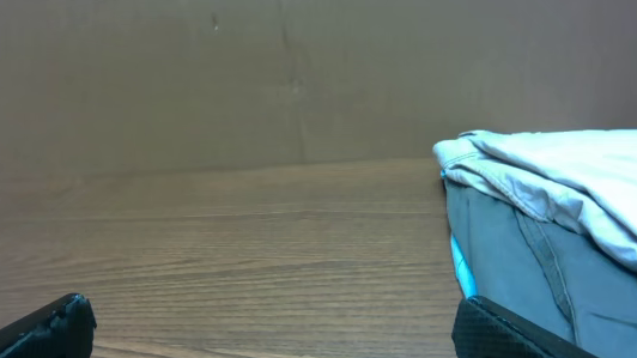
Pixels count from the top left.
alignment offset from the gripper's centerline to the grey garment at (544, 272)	8 in right and 4 in down
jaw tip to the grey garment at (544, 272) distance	11 in
